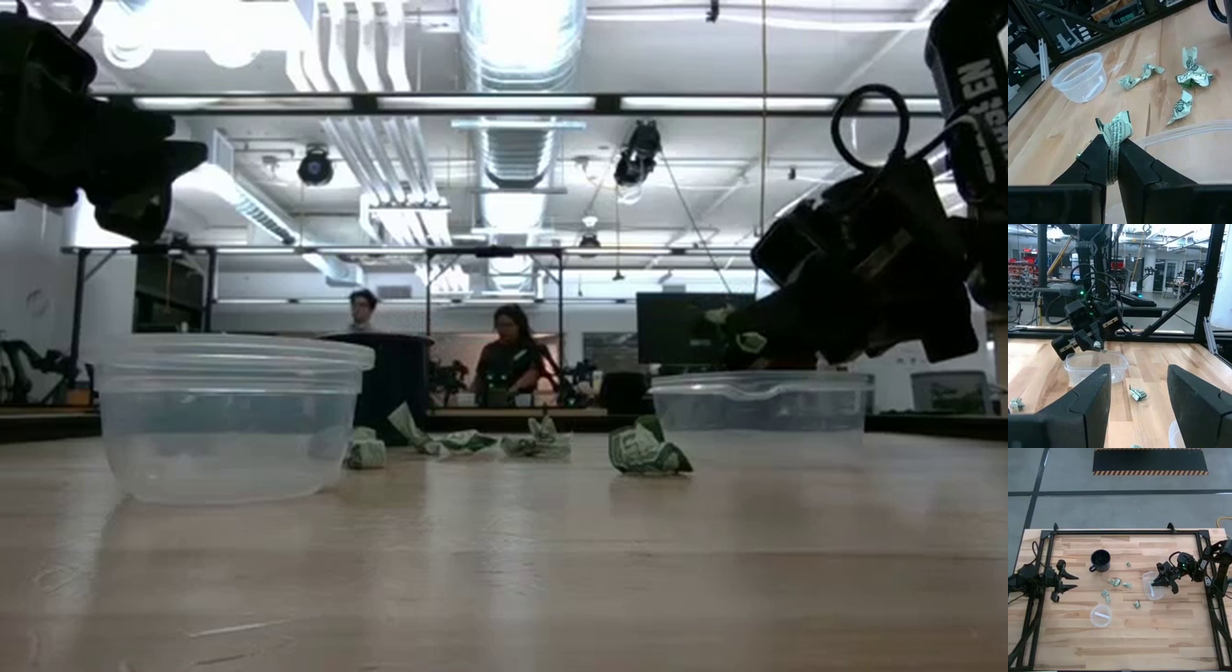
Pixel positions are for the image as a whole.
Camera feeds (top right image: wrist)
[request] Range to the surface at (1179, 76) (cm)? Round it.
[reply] It's roughly 28 centimeters from the lens.
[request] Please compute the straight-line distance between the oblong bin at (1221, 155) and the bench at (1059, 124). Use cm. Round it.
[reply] Close to 26 centimeters.
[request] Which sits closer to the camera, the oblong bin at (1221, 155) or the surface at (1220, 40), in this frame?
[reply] The oblong bin at (1221, 155) sits closer.
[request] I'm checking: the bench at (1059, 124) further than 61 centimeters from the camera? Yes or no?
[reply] No
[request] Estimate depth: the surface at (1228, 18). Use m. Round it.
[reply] The camera is 0.30 meters from the surface at (1228, 18).
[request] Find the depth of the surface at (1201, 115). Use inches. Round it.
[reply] It's about 9 inches away.
